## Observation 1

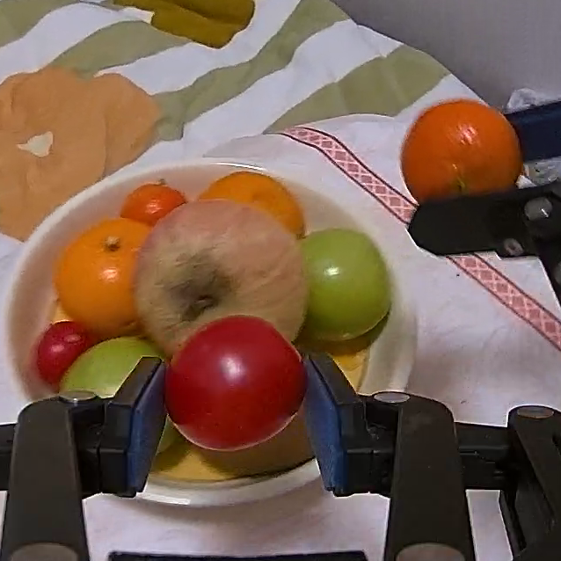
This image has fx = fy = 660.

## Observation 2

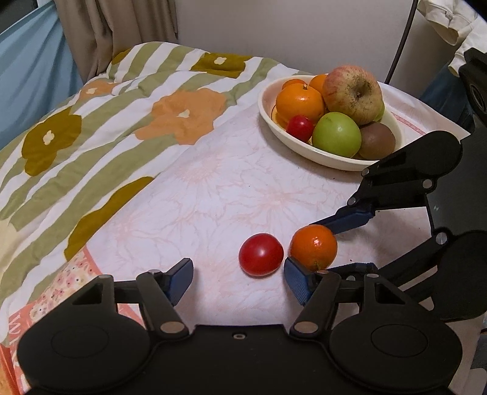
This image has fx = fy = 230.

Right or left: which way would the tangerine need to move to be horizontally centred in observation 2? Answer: left
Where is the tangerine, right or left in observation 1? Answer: left
